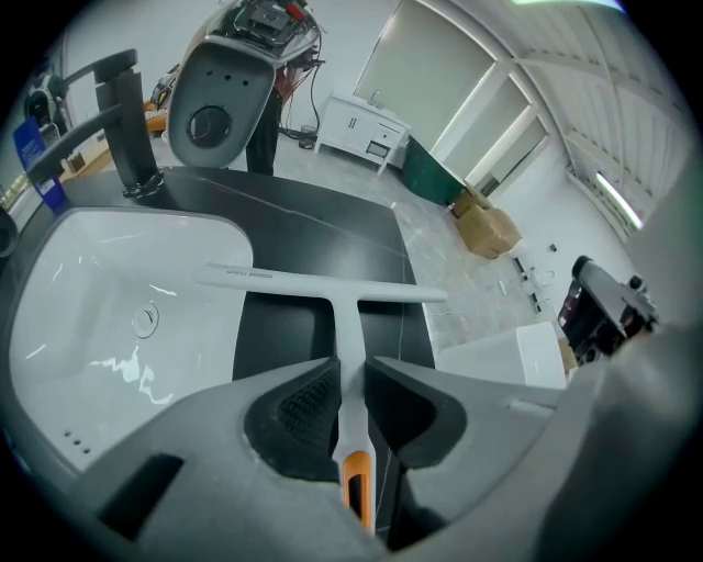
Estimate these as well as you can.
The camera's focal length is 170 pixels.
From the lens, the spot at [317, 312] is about 6 inches away.
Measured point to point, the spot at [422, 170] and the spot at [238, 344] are 105 inches apart.
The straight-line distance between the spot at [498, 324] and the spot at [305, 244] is 95 inches.
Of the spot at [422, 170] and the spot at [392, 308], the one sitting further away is the spot at [422, 170].
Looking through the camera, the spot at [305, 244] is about 7 inches away.
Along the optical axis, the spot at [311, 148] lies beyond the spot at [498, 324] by 13 inches.
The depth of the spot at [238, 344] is 4 inches.
